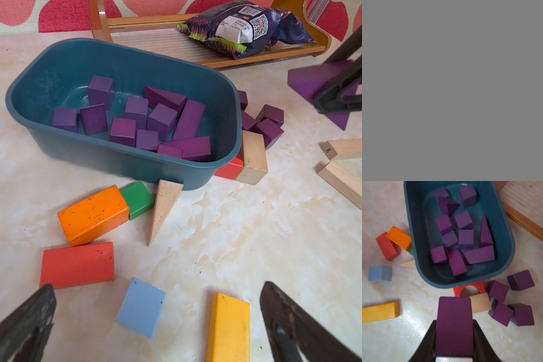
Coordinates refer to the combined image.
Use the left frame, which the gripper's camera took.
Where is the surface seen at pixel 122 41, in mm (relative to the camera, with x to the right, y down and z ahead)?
(-119, -262, 388)

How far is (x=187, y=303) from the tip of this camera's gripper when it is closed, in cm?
10.9

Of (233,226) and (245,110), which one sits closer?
(233,226)

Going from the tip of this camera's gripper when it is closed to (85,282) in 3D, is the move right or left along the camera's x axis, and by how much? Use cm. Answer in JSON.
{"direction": "left", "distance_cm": 6.8}

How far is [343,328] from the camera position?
212 millimetres

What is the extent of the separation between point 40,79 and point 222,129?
229mm

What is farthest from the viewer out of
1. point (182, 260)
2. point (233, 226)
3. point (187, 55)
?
point (187, 55)

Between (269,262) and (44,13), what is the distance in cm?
55.1

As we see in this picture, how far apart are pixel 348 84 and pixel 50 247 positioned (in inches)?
10.44

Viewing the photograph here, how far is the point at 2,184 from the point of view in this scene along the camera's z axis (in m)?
0.197

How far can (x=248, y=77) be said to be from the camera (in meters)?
0.412

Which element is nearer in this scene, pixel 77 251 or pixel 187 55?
pixel 77 251

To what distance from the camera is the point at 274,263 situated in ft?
0.748

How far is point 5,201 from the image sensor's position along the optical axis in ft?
0.621

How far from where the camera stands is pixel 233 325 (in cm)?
17.5

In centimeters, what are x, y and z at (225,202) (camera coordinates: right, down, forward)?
(5.0, 2.5, 25.2)

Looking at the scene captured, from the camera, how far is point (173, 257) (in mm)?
205

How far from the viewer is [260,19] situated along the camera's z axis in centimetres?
36.1

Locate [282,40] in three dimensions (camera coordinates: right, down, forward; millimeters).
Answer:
(192, -255, 416)

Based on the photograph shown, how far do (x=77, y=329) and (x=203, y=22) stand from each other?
0.492 metres

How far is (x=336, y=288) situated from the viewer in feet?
0.758

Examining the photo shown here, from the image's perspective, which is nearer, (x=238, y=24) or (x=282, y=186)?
(x=282, y=186)

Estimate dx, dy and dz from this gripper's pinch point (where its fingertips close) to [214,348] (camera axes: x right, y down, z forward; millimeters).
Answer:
(37, 72, 68)

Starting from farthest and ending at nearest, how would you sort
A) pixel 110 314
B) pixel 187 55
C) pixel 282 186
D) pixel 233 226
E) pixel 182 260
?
pixel 187 55 → pixel 282 186 → pixel 233 226 → pixel 182 260 → pixel 110 314

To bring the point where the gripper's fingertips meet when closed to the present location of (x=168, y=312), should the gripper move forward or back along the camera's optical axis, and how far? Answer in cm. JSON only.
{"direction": "forward", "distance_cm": 8.4}

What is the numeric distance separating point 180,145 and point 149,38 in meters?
0.295

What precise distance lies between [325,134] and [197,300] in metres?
0.330
